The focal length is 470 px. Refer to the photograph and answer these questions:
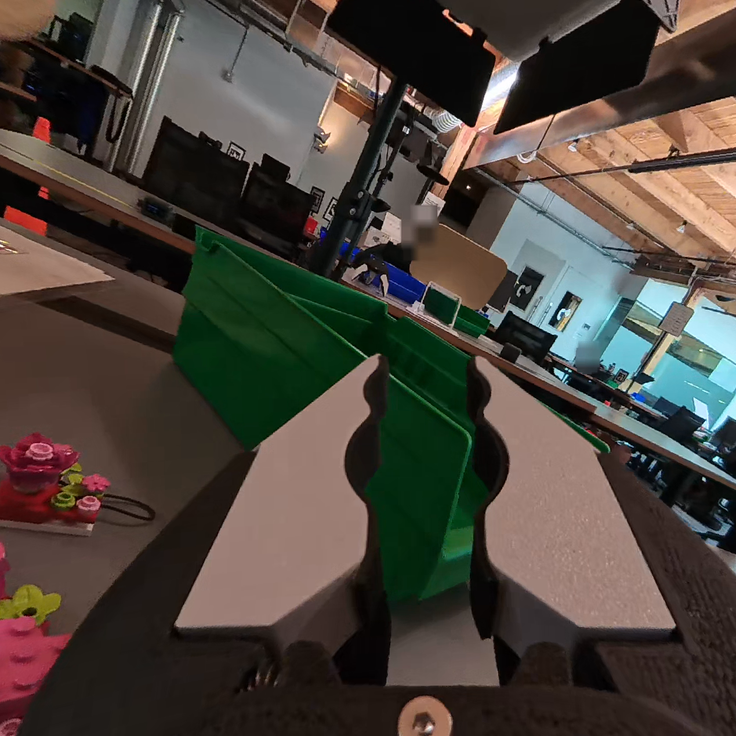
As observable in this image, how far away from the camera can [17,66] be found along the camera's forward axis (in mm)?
4469

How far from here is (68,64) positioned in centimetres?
496.6

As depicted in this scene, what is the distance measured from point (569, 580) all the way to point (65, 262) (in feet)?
1.774

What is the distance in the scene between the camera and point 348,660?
0.181 m

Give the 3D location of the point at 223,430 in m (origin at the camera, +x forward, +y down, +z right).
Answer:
(0.322, 0.044, -0.091)

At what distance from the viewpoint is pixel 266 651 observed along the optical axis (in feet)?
0.205

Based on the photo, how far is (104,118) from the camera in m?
5.570

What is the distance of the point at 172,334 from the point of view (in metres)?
0.442

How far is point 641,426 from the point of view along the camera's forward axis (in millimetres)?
2517

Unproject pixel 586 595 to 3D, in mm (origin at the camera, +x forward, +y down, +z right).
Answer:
(61, 33, 32)

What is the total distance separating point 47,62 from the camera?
5032mm

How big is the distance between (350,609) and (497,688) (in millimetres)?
27

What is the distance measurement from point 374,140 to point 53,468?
1.567 ft

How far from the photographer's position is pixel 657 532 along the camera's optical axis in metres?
0.069

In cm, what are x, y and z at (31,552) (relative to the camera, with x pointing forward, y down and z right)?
(18.1, 6.8, -11.8)
